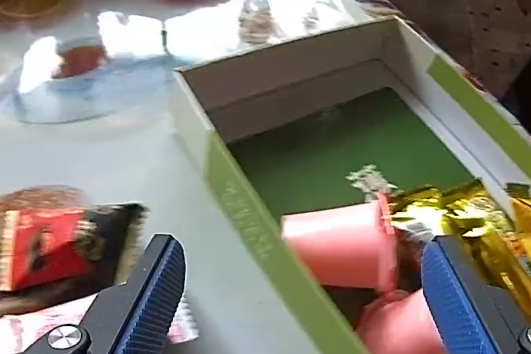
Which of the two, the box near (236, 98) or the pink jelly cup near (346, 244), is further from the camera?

The box.

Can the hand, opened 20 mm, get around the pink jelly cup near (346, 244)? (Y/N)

N.

